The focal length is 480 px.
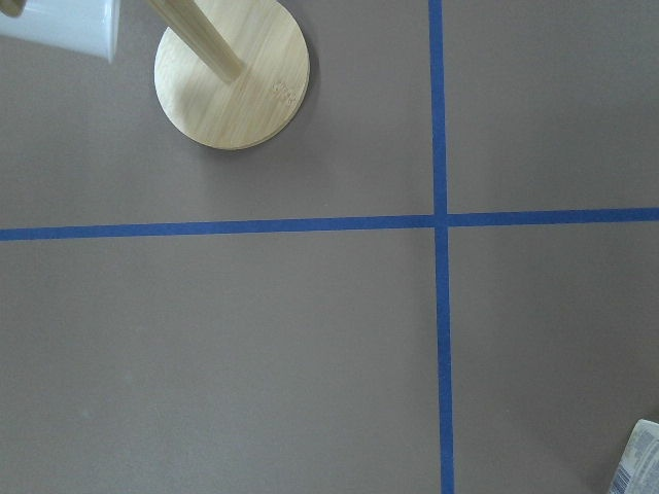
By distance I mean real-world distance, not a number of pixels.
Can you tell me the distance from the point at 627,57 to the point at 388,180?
0.197 metres

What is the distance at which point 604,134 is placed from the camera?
35.5 centimetres

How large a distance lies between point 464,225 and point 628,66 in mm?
167

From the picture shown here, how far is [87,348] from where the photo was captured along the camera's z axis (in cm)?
41.1

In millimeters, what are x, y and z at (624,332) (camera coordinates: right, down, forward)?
(218, 62, 354)

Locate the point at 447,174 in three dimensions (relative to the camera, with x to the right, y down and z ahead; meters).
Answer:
(0.091, -0.058, 0.370)

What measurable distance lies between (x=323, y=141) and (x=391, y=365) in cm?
18.6

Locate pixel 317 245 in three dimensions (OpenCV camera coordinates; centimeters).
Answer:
(-1.0, -0.4, 38.4)

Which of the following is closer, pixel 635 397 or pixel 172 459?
pixel 635 397

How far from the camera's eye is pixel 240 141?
0.378 meters

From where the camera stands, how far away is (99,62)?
40.9cm

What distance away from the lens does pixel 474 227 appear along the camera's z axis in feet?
1.207

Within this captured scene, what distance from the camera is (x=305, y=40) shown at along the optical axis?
15.15 inches

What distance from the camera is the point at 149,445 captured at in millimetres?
404

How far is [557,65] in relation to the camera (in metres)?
0.359

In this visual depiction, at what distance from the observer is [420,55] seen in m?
0.373

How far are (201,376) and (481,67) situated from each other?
33.2 centimetres

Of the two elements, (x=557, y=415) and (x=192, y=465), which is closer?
(x=557, y=415)

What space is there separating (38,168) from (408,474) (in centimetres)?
40.3

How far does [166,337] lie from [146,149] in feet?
0.520

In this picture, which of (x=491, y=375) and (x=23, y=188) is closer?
(x=491, y=375)
